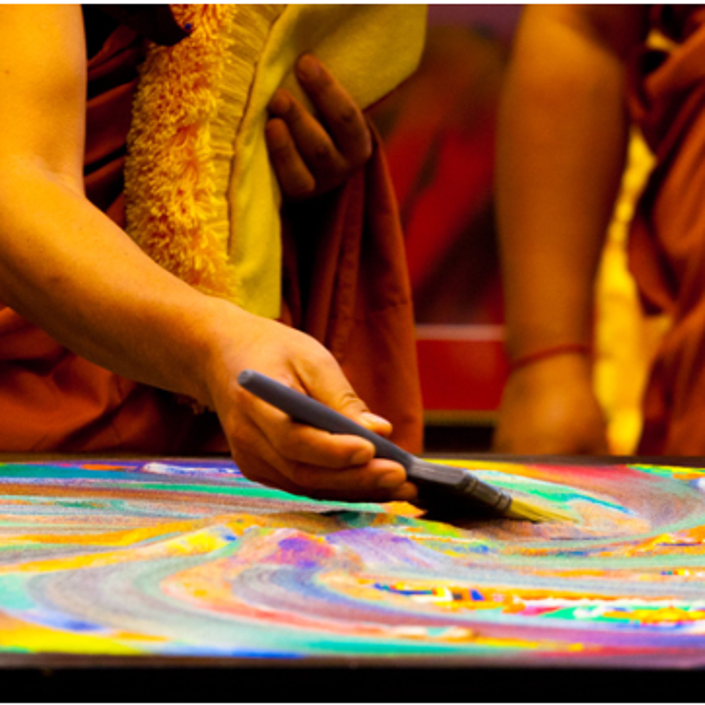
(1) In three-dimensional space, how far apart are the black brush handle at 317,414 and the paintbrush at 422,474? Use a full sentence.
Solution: The black brush handle at 317,414 and the paintbrush at 422,474 sit about 3 in from each other.
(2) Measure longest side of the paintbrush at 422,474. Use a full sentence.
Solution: Based on the photo, the length of the paintbrush at 422,474 is estimated at 8 in.
